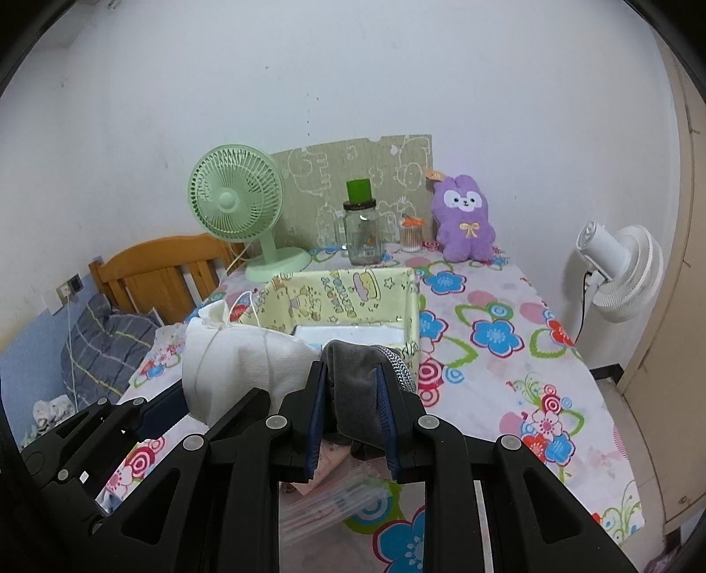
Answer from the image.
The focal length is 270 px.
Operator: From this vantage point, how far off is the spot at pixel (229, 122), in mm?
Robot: 578 millimetres
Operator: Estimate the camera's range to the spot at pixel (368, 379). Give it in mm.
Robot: 117 millimetres
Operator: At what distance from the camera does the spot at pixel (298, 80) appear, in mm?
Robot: 508 millimetres
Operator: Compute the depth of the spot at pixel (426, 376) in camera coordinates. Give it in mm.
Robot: 312 millimetres
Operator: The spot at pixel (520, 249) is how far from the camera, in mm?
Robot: 667 millimetres
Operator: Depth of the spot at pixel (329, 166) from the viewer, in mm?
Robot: 634 millimetres
